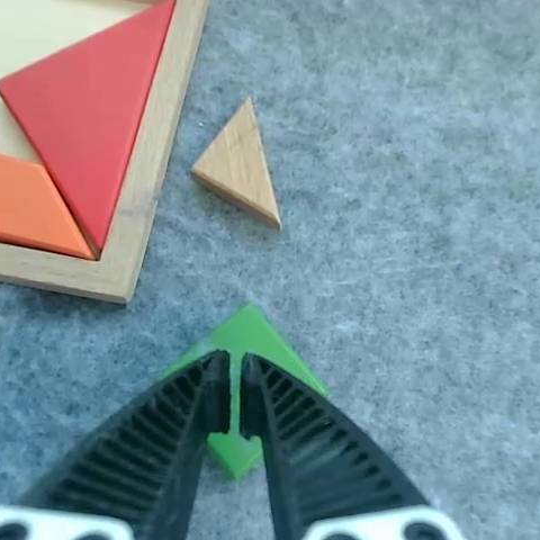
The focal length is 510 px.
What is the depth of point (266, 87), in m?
0.18
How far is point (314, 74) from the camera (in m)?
0.18
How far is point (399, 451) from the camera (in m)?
0.15
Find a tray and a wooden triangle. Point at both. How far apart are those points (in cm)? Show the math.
Tray: pixel (149, 210), depth ≈ 15.7 cm
Wooden triangle: pixel (239, 168), depth ≈ 16.1 cm
Offset in the image plane ≈ 3.1 cm
Depth offset = 16.1 − 15.7 = 0.4 cm
Total distance = √(offset in the image plane² + depth offset²) = √(3.1² + 0.4²) = 3.1 cm
